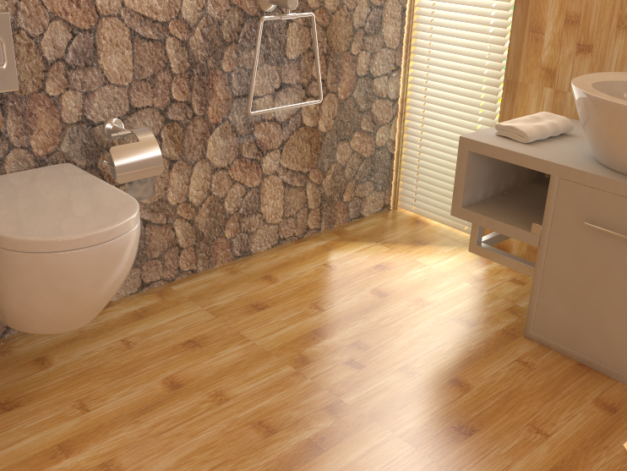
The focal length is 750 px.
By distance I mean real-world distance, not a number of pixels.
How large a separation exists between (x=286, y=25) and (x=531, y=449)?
5.12ft

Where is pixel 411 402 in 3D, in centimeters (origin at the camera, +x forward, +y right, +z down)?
(200, 26, 45)

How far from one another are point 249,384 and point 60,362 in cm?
55

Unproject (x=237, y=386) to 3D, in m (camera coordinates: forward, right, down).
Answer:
(2.05, -0.21, 0.41)

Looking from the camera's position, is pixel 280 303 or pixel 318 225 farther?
pixel 318 225

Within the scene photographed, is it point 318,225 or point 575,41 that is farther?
point 318,225

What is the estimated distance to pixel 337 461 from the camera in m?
1.78

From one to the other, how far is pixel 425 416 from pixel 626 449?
499 mm

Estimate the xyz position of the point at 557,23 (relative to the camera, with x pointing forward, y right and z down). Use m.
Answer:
(2.53, 0.82, -0.71)

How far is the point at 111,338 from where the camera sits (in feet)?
7.38

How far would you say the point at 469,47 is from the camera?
280 centimetres

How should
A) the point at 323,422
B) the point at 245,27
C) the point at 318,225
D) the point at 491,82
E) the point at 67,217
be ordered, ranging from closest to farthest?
the point at 67,217 < the point at 323,422 < the point at 245,27 < the point at 491,82 < the point at 318,225

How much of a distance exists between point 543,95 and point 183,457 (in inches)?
68.5

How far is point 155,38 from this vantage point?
223cm

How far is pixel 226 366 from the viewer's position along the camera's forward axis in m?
2.14

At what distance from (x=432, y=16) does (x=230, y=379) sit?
1638 millimetres

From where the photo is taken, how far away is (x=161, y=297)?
8.20ft

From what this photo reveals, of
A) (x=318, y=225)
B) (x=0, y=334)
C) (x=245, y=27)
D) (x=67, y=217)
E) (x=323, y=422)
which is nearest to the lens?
(x=67, y=217)

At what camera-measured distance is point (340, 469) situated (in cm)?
176

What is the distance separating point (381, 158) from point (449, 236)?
0.43 meters

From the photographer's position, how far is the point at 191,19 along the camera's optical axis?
2.29 metres

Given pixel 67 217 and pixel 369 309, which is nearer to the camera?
pixel 67 217

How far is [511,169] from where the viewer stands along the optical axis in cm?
254
